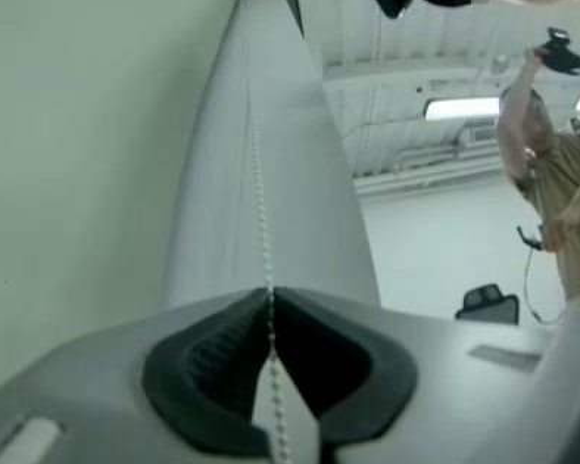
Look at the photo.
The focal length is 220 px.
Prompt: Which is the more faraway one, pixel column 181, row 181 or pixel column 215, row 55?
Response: pixel column 215, row 55

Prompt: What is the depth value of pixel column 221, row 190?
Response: approx. 9.0 inches

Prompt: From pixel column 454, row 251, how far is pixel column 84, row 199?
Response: approx. 111.4 inches

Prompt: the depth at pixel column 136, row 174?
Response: approx. 5.9 inches

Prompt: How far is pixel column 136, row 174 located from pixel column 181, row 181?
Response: approx. 3.2 inches

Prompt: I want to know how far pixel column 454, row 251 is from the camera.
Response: approx. 86.4 inches

